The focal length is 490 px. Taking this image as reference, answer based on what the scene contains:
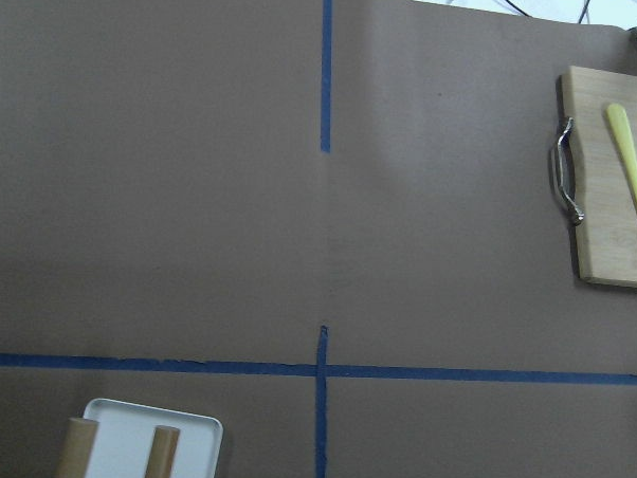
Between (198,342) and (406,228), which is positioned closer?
(198,342)

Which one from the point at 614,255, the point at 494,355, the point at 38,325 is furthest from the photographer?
the point at 614,255

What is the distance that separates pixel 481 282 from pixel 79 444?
13.90 inches

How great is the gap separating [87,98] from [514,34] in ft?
1.488

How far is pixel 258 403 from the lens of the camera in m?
0.404

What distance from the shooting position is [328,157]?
47.7cm

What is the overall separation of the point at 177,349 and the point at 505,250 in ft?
1.035

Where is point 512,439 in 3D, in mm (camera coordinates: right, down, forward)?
(169, 175, 424)

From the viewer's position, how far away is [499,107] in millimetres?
521

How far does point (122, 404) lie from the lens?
388mm

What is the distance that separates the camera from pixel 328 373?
1.373 ft

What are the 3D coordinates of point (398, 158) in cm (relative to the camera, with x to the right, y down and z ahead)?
(7.9, -8.0, 48.7)

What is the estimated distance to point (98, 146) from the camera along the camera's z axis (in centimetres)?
44.7

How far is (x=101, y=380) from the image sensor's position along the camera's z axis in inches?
15.46

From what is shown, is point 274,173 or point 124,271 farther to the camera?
point 274,173

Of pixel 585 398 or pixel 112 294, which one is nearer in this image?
pixel 112 294

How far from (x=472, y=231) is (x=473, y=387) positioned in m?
0.146

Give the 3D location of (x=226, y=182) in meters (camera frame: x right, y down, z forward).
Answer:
(-0.084, -0.052, 0.455)

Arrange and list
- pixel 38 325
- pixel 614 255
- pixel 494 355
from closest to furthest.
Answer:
pixel 38 325 → pixel 494 355 → pixel 614 255

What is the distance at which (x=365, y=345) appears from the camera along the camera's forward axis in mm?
430

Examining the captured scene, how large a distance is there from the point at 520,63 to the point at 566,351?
310mm

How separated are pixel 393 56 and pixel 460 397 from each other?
0.346 m

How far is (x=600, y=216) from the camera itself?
483 mm
